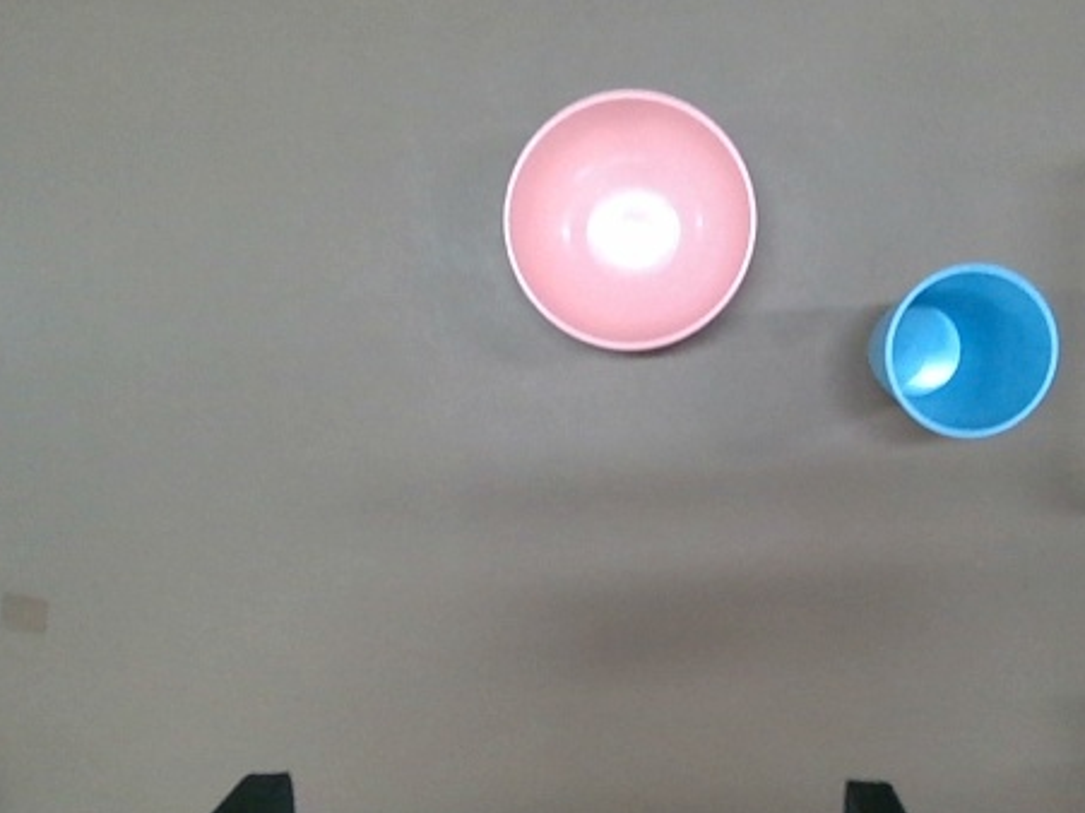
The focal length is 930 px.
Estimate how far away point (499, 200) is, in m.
0.552
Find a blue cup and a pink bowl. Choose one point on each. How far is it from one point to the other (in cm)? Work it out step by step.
Blue cup: pixel (965, 354), depth ≈ 54.3 cm
Pink bowl: pixel (629, 203), depth ≈ 53.5 cm
Gap across the image ≈ 21.5 cm
Depth gap = 54.3 - 53.5 = 0.8 cm
Distance = sqrt(gap across the image^2 + depth gap^2) = sqrt(21.5^2 + 0.8^2) = 21.5 cm
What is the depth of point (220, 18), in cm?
54.3
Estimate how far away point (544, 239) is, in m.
0.526
